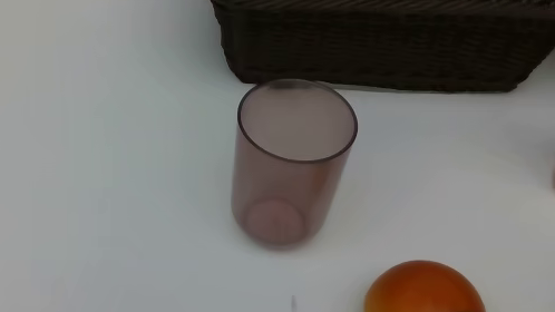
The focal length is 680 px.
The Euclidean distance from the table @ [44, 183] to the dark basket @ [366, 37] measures twenty-six centimetres.
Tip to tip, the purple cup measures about eleven centimetres.
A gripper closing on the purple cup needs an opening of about seven centimetres.
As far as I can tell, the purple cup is thirty-eight centimetres from the camera.
